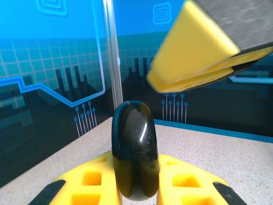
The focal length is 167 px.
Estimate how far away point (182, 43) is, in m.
0.082
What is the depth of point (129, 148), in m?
0.064
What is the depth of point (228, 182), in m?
0.428
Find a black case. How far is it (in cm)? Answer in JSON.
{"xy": [133, 140], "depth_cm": 6.5}
